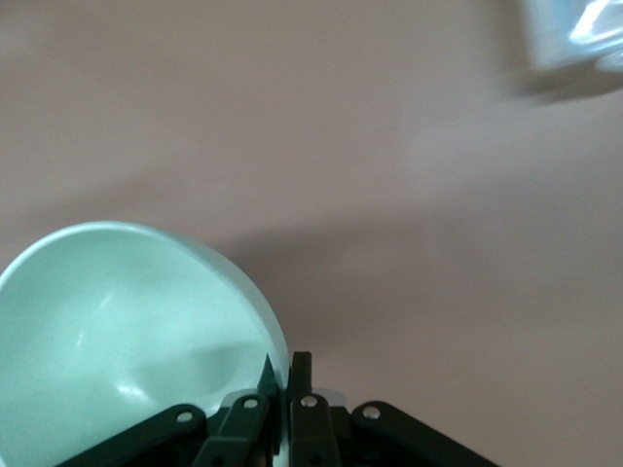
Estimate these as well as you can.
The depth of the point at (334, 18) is 34.0 centimetres.
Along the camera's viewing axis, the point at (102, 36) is 40.6 centimetres out.
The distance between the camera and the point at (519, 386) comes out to 34.3 centimetres.
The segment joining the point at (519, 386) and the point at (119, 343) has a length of 33.8 centimetres.
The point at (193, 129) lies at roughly 39.4 centimetres from the camera.
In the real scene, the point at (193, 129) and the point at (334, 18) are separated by 17.7 centimetres, point to point.
